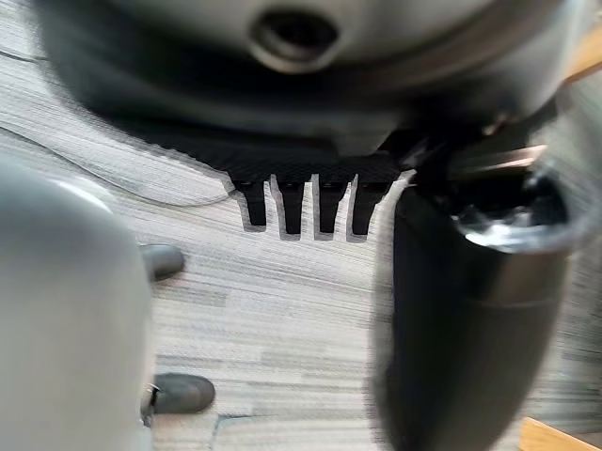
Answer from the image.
Operator: Please report how much more distance separates the camera from the surface at (54, 235) than from the surface at (262, 154).
Robot: In this image, the surface at (54, 235) is behind the surface at (262, 154) by roughly 102mm.
Operator: 30mm — is the surface at (476, 33) closer than that to the camera?
Robot: No
Operator: what is distance of the surface at (317, 378) to the camera
Robot: The camera is separated from the surface at (317, 378) by 675mm.
Operator: Depth reading at the surface at (181, 68)?
Robot: In camera coordinates, the surface at (181, 68) has a depth of 47mm.
Operator: Is the surface at (496, 116) less than 30mm out from the lens?
Robot: No
Operator: How far away from the viewer does the surface at (455, 295) sit?
Robot: In this image, the depth of the surface at (455, 295) is roughly 61mm.
